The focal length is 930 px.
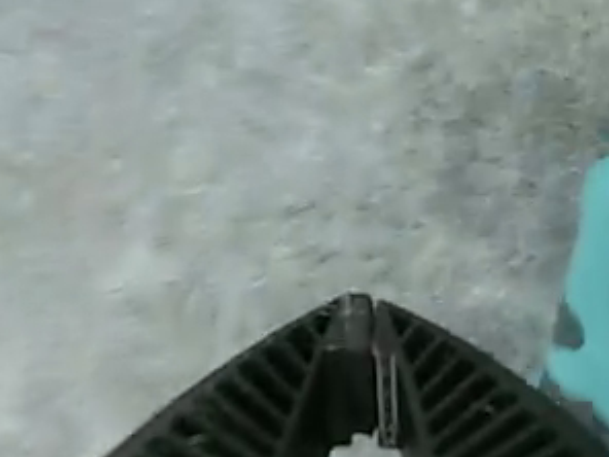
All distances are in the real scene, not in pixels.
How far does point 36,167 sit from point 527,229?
0.075 m

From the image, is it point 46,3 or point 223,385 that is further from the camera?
point 46,3

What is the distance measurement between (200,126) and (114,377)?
0.044 m

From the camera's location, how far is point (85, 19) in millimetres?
140

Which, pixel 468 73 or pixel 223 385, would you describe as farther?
pixel 468 73

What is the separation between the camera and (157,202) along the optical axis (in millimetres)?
147

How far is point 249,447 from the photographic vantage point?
0.333 feet

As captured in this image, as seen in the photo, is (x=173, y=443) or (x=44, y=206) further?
(x=44, y=206)

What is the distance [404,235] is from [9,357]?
67 mm

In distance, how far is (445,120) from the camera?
137 mm

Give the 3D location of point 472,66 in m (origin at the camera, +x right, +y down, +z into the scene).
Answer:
(0.024, -0.023, 0.134)

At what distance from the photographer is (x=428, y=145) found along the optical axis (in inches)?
5.44

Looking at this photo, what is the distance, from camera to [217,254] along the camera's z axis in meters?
0.148

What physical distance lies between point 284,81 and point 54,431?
2.78 inches

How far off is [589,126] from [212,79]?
5.6 cm

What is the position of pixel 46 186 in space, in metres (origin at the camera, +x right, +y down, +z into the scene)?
(-0.039, -0.007, 0.149)

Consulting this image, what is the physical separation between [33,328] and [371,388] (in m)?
0.065

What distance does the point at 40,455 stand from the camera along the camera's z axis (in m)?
0.164

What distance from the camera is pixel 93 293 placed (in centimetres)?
15.3

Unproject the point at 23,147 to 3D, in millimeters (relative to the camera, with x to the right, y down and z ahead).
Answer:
(-42, -13, 147)

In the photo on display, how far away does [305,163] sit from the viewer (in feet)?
0.465
